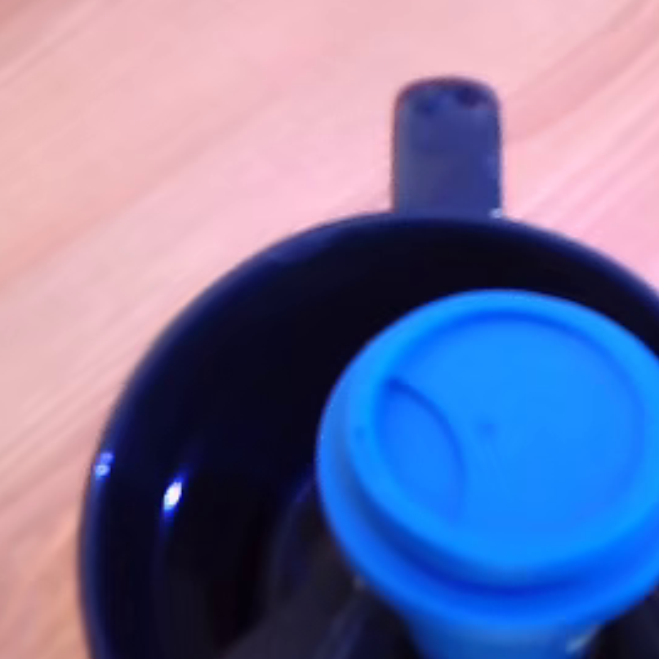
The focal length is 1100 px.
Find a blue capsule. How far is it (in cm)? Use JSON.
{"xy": [508, 466], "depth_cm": 9.9}
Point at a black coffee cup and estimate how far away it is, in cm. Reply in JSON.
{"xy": [155, 525], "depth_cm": 14.1}
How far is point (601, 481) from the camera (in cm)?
9.8
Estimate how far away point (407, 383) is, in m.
0.10
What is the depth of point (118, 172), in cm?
24.3
